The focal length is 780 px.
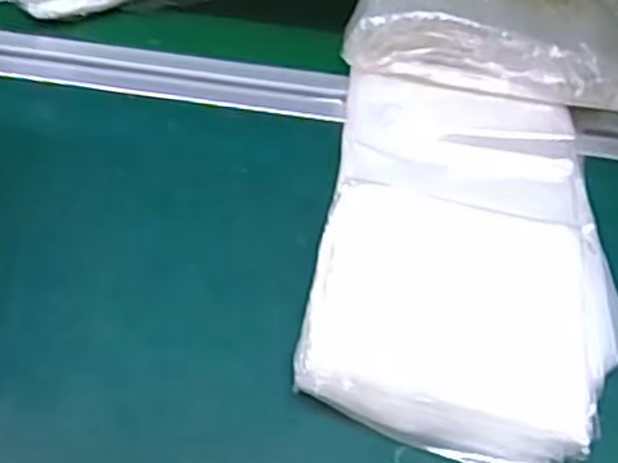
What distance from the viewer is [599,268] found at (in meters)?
0.403

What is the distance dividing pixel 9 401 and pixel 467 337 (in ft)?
0.691

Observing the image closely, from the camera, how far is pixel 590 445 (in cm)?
34.9

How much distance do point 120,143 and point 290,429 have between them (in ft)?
0.642

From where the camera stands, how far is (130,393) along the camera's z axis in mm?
352

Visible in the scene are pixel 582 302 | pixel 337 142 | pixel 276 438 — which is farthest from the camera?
pixel 337 142

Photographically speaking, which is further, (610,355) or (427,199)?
(427,199)

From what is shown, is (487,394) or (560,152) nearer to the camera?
(487,394)

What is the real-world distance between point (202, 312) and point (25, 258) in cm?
9.4

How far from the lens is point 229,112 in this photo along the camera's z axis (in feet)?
1.519

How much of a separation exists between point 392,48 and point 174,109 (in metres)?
0.134

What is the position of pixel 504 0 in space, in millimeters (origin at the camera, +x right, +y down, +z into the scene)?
(115, -137, 465)

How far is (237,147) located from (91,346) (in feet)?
0.472

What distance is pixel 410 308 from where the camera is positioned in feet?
1.250

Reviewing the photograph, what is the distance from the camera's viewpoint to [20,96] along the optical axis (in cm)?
46.0

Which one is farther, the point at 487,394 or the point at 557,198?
the point at 557,198

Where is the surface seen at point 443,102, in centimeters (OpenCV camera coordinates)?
(7.9, -7.6, 46.4)

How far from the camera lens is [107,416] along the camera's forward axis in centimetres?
34.6

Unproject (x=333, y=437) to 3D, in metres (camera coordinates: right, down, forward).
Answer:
(0.010, 0.089, 0.345)

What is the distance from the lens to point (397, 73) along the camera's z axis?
0.466 meters

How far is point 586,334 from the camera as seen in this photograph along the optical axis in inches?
14.90

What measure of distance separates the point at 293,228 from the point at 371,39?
5.02 inches

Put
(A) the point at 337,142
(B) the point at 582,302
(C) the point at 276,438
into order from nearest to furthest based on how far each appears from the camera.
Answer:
(C) the point at 276,438 → (B) the point at 582,302 → (A) the point at 337,142
